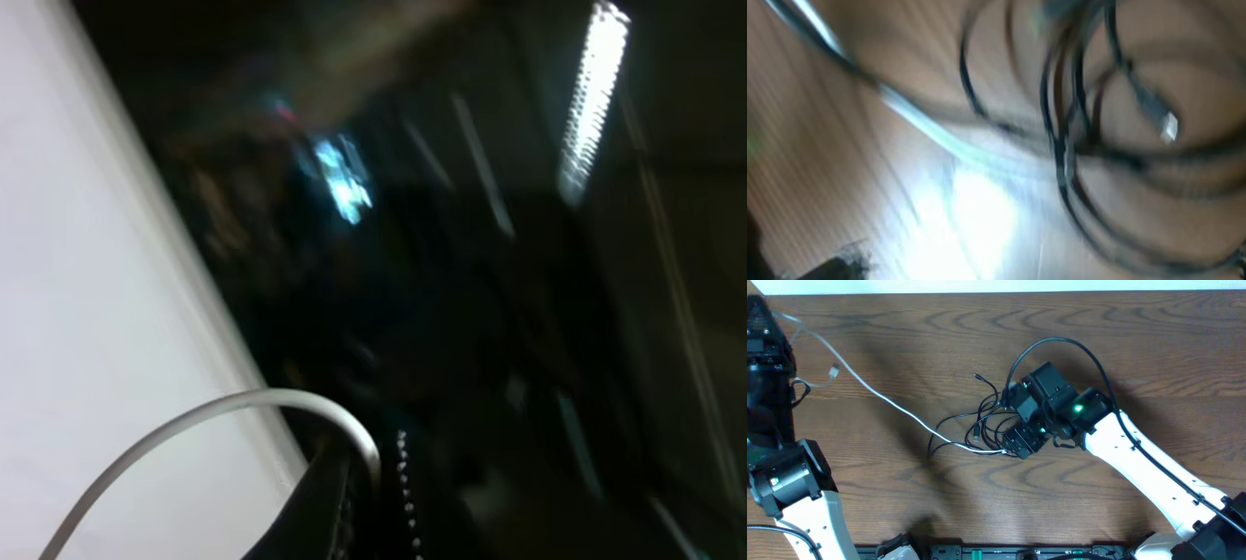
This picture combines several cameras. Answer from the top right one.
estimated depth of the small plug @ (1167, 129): 23.5 centimeters
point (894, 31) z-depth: 29.3 centimeters
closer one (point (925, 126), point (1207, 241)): point (1207, 241)
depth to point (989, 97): 27.1 centimeters
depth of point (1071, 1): 25.2 centimeters
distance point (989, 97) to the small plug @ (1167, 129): 10.7 centimeters
